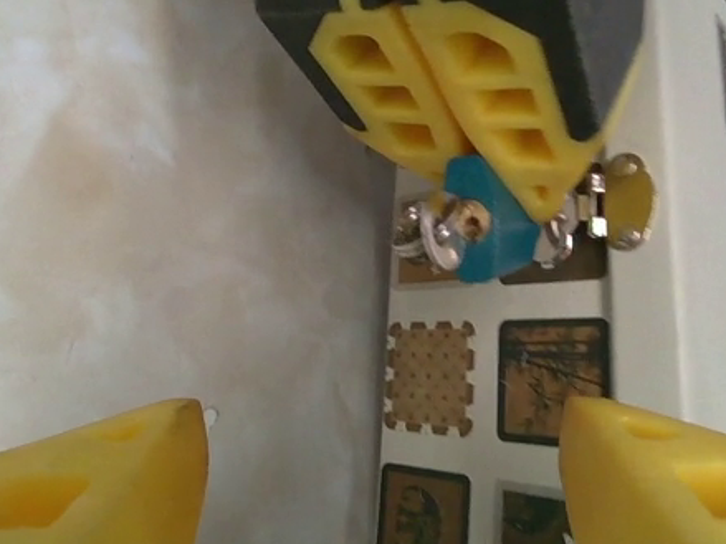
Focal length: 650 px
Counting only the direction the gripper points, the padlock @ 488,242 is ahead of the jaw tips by 4.0 centimeters.
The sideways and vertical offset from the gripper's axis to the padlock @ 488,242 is 2.0 centimeters to the right and 0.8 centimeters up.
